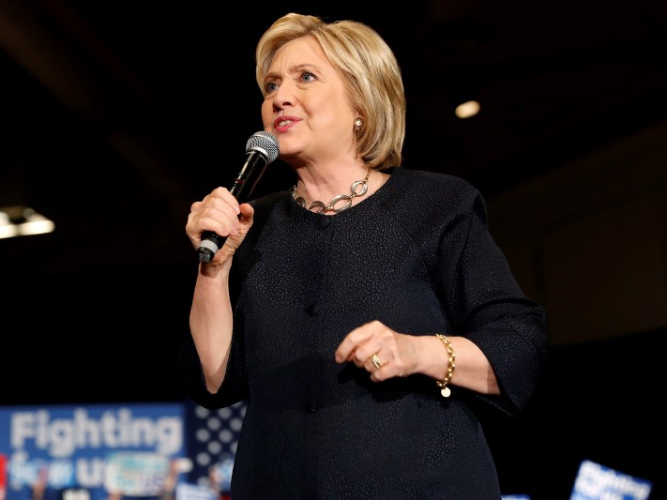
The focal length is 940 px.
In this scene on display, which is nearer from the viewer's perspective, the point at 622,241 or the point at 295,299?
the point at 295,299

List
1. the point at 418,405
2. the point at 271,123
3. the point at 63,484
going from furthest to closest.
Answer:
the point at 63,484 > the point at 271,123 > the point at 418,405

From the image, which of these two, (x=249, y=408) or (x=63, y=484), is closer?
(x=249, y=408)

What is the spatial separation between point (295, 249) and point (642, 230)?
486cm

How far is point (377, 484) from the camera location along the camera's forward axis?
1137 millimetres

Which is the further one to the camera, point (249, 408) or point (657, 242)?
point (657, 242)

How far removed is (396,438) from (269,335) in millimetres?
238

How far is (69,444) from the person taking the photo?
5.64m

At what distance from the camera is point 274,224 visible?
1.41 metres

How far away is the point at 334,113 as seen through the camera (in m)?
1.42

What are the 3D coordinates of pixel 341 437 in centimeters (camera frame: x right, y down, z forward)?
(1, 23, 117)

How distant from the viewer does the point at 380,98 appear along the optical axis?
4.77ft

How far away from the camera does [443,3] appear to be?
15.2ft

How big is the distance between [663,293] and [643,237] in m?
0.37

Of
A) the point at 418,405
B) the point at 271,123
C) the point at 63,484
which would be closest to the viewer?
the point at 418,405

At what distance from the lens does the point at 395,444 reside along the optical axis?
116 centimetres

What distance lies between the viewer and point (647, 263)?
5745mm

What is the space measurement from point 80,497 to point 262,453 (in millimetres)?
4681

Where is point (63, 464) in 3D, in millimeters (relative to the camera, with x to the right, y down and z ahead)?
(-1618, 1287, 5598)

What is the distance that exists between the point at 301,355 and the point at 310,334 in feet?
0.10

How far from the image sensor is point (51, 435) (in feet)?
18.6

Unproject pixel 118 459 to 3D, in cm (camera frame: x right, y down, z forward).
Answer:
(-128, 125, 558)

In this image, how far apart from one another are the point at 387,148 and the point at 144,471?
453cm
